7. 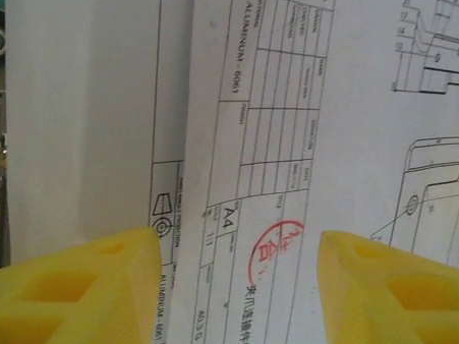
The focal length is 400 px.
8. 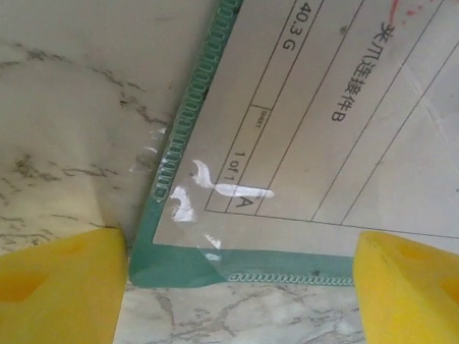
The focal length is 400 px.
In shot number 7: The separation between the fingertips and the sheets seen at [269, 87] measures 44 mm.
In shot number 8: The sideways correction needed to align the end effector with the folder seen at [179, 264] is 15 mm left.
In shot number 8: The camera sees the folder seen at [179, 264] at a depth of 99 mm.
